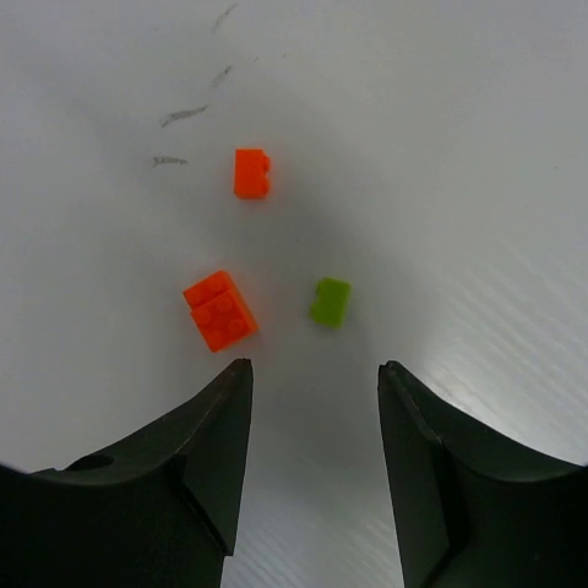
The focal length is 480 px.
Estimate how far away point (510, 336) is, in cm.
16.6
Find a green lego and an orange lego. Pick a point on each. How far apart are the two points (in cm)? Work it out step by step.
Green lego: pixel (327, 311), depth ≈ 16.6 cm
Orange lego: pixel (221, 312), depth ≈ 16.1 cm
Difference across the image ≈ 3.5 cm
Depth difference = 16.6 − 16.1 = 0.5 cm
Distance = √(difference across the image² + depth difference²) = √(3.5² + 0.5²) = 3.5 cm
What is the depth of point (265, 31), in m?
0.171
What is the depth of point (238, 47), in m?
0.172
